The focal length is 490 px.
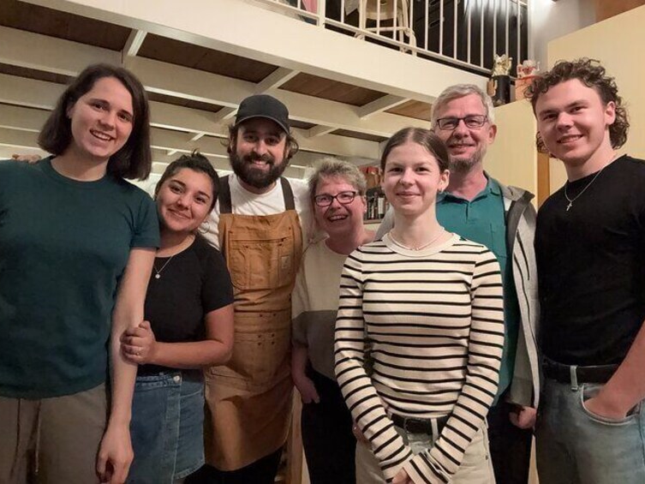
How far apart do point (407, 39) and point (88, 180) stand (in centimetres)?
361

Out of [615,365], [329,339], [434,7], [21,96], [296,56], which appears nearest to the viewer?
[615,365]

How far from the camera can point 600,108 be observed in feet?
3.79

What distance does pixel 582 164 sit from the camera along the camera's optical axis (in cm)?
117

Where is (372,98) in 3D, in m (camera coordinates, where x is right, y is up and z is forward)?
(0.39, 1.12, 3.82)

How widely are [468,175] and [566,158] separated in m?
0.27

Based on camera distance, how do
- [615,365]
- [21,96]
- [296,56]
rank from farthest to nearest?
[21,96]
[296,56]
[615,365]

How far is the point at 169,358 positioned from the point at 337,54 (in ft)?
7.26

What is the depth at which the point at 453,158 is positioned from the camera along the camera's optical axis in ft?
4.47

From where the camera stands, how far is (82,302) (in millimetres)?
1004

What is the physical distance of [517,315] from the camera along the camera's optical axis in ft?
4.16

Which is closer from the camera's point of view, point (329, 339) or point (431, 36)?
point (329, 339)

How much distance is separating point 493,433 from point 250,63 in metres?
2.71

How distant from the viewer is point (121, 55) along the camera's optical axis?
116 inches

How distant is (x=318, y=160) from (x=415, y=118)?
3.01 metres

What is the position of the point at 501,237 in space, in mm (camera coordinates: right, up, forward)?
(477, 11, 1294)

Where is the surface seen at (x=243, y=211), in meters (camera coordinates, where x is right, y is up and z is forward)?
(-0.25, 0.10, 1.56)

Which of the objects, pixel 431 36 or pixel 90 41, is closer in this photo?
pixel 90 41

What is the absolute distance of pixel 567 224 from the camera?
114 centimetres

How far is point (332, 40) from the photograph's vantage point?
282 cm

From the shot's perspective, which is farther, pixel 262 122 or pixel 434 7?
pixel 434 7

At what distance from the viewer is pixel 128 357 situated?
107 cm

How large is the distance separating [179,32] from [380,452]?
7.13 ft
